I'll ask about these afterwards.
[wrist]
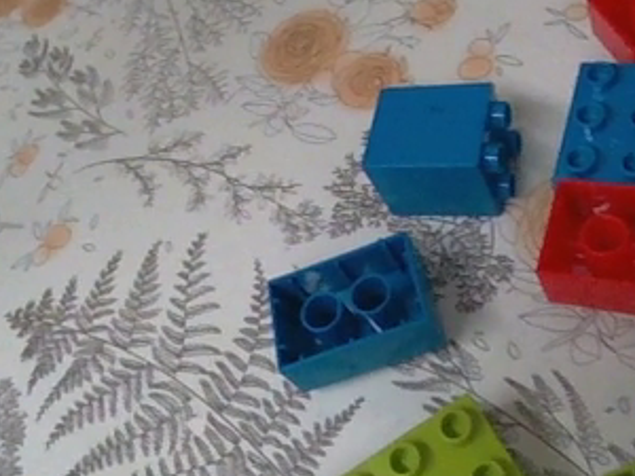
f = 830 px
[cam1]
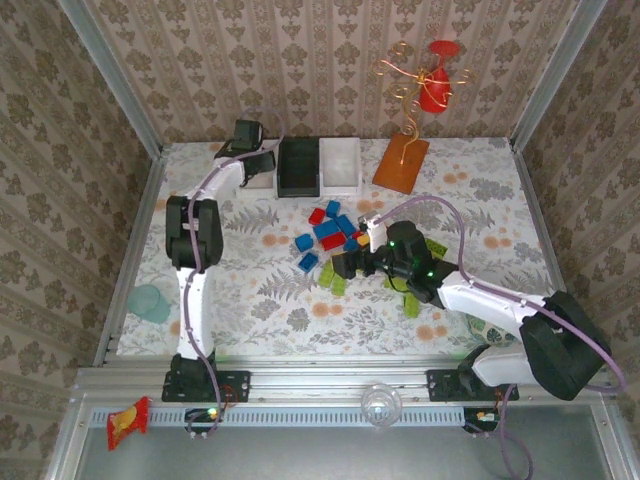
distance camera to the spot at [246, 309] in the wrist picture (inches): 11.5
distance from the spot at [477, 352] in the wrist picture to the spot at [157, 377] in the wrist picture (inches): 4.4
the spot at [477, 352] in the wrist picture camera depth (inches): 9.9
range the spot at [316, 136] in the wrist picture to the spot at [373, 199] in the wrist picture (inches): 1.6
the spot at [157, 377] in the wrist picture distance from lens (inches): 11.5
